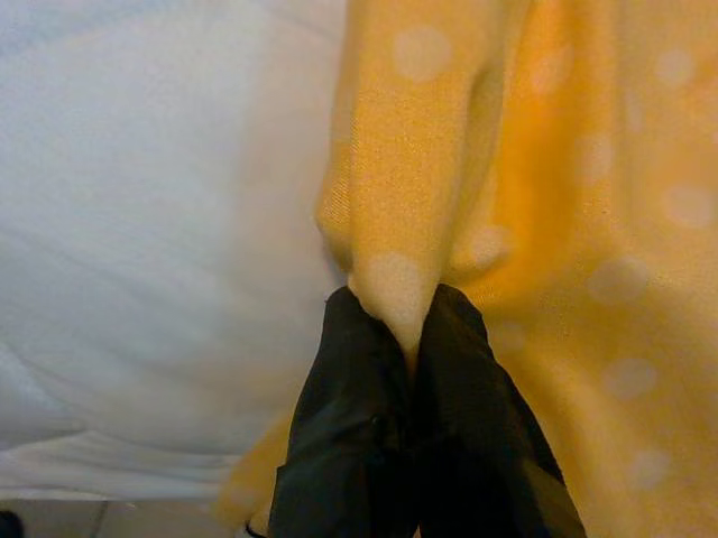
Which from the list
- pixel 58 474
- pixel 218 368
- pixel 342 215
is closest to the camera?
pixel 342 215

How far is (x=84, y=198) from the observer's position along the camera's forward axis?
0.330 feet

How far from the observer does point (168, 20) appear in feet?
0.34

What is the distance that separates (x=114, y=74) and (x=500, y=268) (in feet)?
0.31

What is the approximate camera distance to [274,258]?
10.0 cm

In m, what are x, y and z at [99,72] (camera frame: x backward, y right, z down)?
(-0.102, -0.057, -0.044)

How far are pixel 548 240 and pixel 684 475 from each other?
0.197 feet

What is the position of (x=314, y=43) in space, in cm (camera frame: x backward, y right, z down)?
(-10.2, -0.9, -5.1)

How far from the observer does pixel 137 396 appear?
111mm

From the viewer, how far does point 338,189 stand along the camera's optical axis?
85 millimetres

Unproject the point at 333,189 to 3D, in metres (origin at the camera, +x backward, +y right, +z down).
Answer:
(-0.086, -0.004, -0.015)

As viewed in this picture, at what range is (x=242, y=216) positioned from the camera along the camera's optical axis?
0.10 m

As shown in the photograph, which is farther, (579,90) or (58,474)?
(58,474)

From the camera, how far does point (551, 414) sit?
100mm

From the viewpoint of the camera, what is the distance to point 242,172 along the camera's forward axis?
101 mm

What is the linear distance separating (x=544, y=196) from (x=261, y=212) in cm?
6.0

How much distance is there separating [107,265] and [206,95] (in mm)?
44

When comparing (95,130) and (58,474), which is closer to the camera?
(95,130)

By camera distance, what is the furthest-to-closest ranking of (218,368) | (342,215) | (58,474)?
(58,474) > (218,368) > (342,215)

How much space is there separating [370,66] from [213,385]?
79 mm

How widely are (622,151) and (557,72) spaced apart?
0.067 feet

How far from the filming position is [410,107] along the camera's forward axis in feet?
0.24

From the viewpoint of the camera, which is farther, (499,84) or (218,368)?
(218,368)
